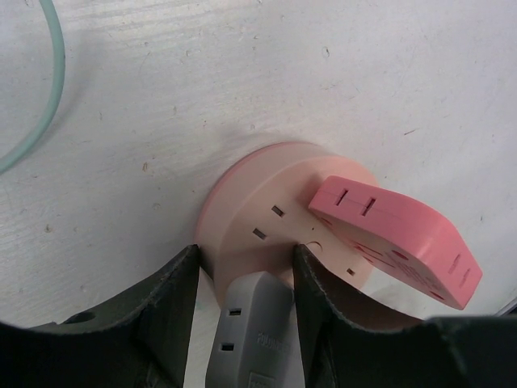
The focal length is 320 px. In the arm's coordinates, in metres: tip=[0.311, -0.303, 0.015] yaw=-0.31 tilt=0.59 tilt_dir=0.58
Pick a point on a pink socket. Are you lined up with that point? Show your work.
Pink socket: at (401, 234)
Going straight down, the gripper lands at: (246, 248)
Offset right in the picture: about 0.029 m
Offset up in the picture: about 0.031 m
Picture right, in the arm's axes = (cos(yaw), sin(yaw)) = (cos(-0.31), sin(-0.31)) = (0.952, -0.305)
Picture up, in the arm's axes = (-sin(yaw), cos(yaw)) = (0.305, 0.952)
Move = offset right * picture right + offset up * picture up = 0.029 * (0.952, -0.305) + 0.031 * (0.305, 0.952) = (0.037, 0.021) m
New position = tip + move = (0.311, -0.303) + (0.037, 0.021) = (0.348, -0.282) m
Length of the move = sqrt(0.037^2 + 0.021^2) = 0.043 m
Lined up (within 0.02 m)? 0.043 >= 0.02, so no
